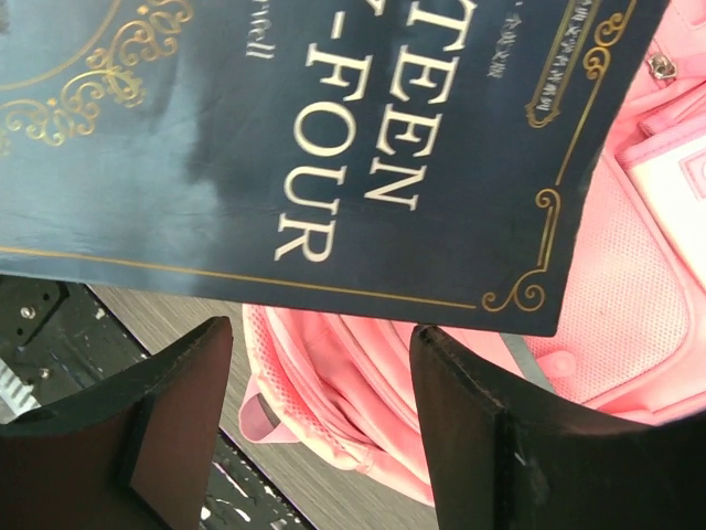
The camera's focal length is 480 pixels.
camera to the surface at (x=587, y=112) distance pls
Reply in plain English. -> The distance from the camera to the surface at (x=587, y=112) is 110 millimetres.
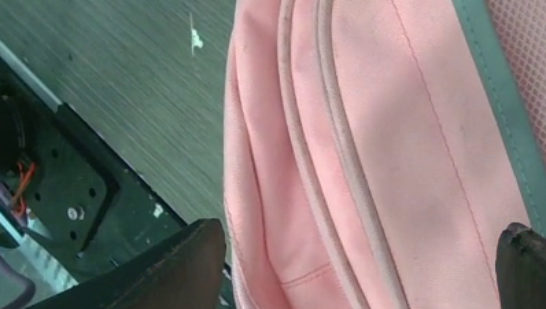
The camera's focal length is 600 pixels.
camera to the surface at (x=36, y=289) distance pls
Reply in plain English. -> The distance from the camera to the surface at (x=36, y=289) is 473 millimetres.
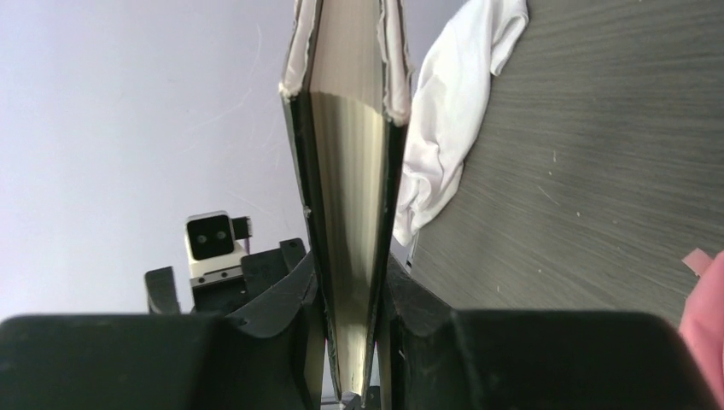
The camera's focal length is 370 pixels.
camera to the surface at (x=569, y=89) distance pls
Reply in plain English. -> The distance from the camera to the surface at (x=569, y=89) is 366 millimetres.
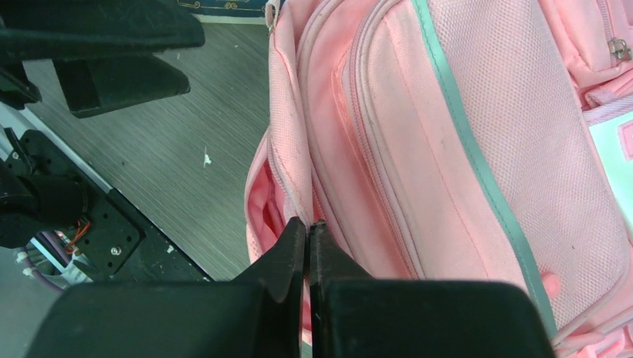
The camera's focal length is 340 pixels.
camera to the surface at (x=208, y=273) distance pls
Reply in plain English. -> The distance from the camera to the surface at (x=208, y=273) is 371 millimetres.
